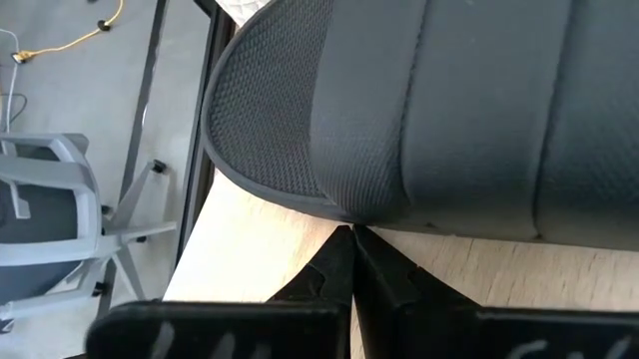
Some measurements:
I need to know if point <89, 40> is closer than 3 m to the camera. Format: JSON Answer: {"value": true}
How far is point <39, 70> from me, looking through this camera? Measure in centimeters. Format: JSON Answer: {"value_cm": 229.9}
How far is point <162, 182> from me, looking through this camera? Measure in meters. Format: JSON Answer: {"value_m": 1.585}
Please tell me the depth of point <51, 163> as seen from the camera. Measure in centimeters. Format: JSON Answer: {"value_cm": 100.6}
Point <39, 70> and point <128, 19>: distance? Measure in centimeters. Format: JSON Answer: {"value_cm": 84.9}
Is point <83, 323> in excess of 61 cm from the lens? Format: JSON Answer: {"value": true}
